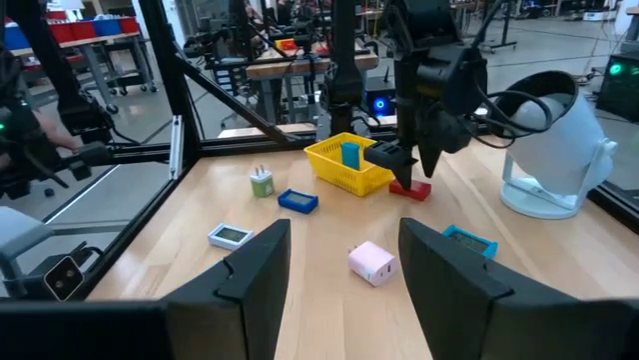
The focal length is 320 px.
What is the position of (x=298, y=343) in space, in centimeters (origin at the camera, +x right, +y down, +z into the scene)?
(-2.1, 16.8, 32.8)

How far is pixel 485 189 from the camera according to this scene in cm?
54.5

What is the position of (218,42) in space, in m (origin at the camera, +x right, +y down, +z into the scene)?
(-0.644, -0.871, 2.075)

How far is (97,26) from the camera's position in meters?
3.882

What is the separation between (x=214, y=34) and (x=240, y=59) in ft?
0.714

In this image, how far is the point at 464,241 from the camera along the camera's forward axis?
1.376 ft

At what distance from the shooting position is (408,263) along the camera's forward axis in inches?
3.77

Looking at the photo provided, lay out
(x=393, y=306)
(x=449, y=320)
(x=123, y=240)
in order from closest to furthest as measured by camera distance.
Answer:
(x=449, y=320)
(x=393, y=306)
(x=123, y=240)

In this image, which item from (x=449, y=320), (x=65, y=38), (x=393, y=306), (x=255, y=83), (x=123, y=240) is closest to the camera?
(x=449, y=320)

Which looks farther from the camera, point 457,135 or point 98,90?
point 98,90

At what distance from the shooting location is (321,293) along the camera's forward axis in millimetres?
382

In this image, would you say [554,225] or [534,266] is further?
[554,225]

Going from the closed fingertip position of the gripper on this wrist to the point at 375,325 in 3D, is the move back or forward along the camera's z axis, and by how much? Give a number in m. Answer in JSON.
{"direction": "forward", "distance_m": 0.228}

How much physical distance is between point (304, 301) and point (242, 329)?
336mm

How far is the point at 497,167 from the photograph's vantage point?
23.86 inches

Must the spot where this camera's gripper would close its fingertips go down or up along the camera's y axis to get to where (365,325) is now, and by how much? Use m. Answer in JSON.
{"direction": "down", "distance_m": 0.136}

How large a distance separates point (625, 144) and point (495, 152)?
256.3 centimetres

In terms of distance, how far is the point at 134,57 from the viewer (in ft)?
15.775

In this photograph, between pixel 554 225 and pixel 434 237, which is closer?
pixel 434 237

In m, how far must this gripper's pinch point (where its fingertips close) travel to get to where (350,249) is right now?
0.348

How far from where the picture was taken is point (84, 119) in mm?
716

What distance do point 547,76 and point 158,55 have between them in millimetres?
702

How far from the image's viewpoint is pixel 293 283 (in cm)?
40.1

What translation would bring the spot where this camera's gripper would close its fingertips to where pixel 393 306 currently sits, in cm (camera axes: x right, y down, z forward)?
(7.3, 12.3, 24.8)

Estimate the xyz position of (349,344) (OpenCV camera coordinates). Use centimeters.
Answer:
(3.2, 16.6, 32.2)

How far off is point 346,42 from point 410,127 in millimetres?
270

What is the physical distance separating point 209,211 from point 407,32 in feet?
1.386
